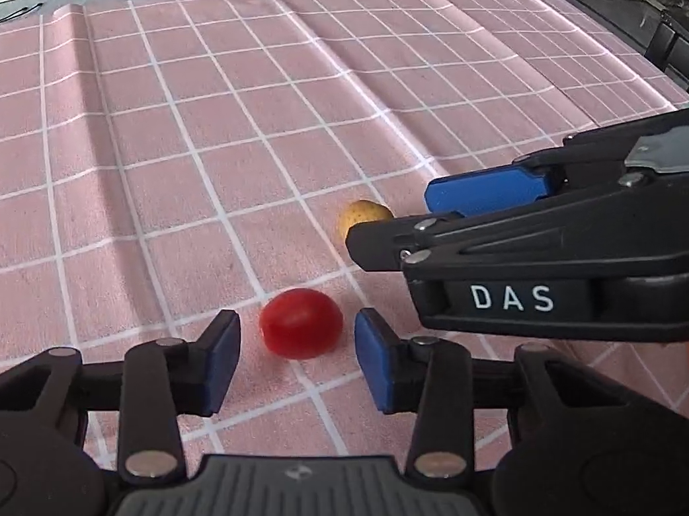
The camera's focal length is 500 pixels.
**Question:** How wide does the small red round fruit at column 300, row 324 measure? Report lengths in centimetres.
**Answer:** Maybe 3.0 cm.

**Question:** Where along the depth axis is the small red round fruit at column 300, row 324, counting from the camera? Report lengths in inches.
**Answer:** I'd say 6.8 in.

